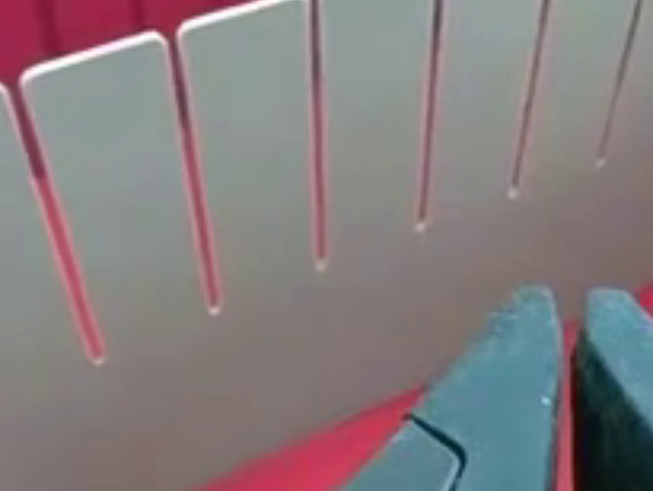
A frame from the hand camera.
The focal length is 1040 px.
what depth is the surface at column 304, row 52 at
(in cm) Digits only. 23
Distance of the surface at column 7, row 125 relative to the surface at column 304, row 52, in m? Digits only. 0.06
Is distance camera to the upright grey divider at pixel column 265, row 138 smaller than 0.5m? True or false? True.
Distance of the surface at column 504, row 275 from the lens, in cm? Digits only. 35
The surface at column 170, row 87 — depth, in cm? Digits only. 22
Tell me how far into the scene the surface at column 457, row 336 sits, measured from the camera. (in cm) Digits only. 36
